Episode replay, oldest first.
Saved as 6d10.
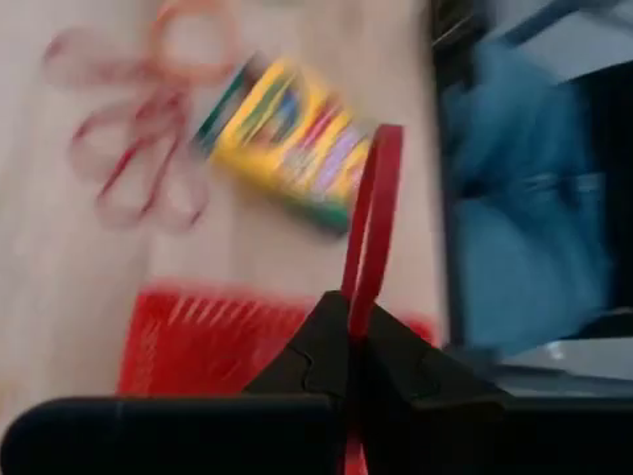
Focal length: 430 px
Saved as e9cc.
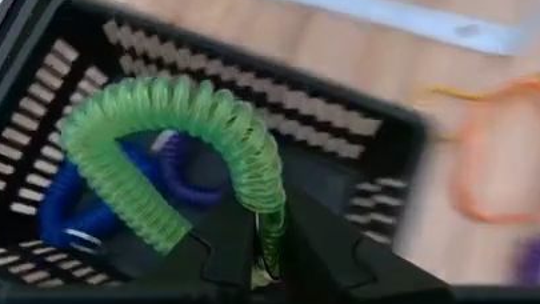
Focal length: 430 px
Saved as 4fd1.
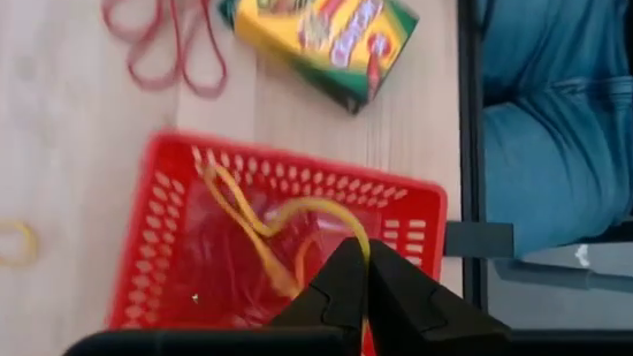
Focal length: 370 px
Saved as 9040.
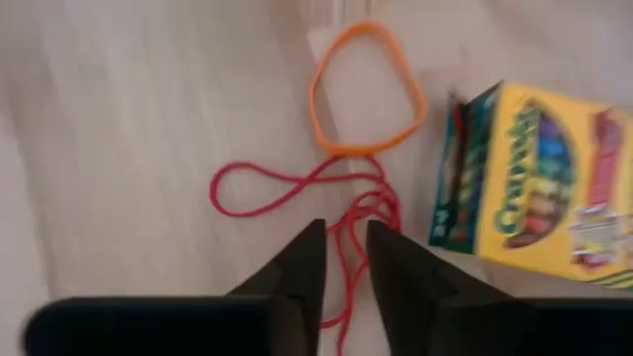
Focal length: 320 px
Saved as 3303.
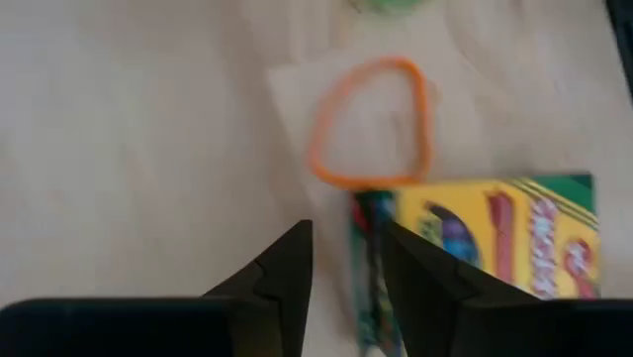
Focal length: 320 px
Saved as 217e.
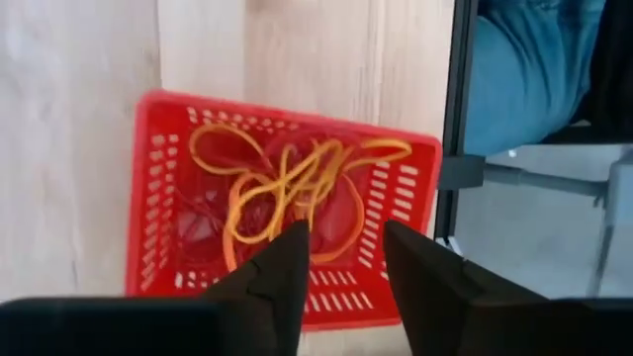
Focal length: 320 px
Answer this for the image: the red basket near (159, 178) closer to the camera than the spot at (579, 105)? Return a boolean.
True
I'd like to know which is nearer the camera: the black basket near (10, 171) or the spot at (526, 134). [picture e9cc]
The black basket near (10, 171) is closer to the camera.
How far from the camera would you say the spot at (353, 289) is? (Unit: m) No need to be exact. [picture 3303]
Roughly 0.14 m.
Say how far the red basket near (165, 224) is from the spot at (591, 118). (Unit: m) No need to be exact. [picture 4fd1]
They're about 0.57 m apart.
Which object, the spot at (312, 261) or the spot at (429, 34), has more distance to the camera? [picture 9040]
The spot at (429, 34), I'd say.
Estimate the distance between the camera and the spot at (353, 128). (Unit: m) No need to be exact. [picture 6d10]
Roughly 0.27 m from the viewpoint.
